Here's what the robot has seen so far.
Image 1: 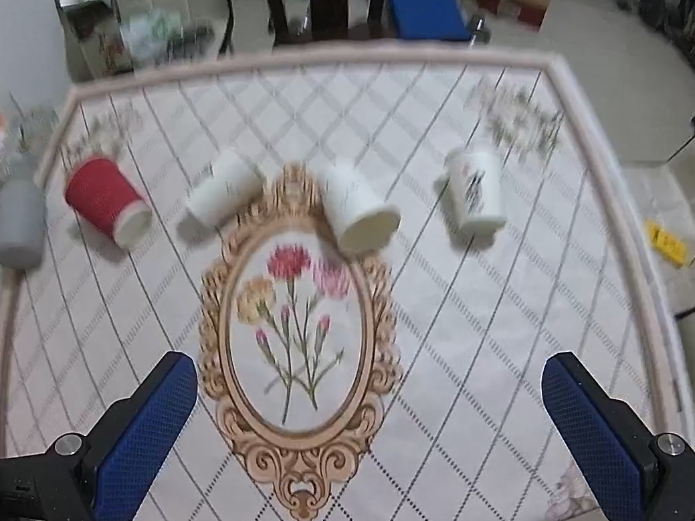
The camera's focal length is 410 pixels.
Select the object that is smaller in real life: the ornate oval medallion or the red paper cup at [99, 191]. the red paper cup
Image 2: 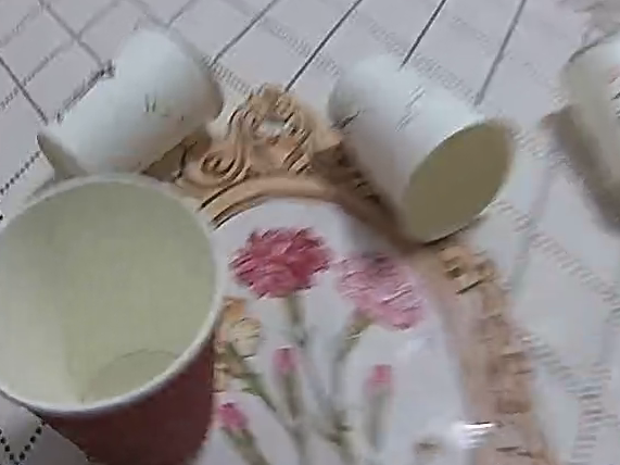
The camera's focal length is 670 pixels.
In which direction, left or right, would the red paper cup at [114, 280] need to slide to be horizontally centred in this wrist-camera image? right
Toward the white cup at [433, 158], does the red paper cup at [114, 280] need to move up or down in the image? up
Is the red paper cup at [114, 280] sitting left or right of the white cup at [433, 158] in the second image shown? left
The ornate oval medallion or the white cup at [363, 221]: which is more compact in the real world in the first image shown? the white cup
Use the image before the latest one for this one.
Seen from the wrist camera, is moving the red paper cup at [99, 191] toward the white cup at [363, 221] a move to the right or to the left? right
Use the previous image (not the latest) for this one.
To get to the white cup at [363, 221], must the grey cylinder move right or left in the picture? right
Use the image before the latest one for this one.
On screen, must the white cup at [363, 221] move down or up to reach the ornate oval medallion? down
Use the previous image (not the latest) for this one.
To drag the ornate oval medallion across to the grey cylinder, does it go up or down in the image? up
